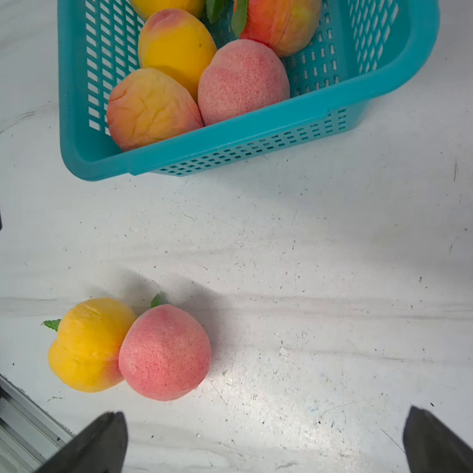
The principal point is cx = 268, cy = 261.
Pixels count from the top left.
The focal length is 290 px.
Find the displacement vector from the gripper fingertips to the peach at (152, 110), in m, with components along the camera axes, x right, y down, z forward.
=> (-0.084, -0.157, 0.124)
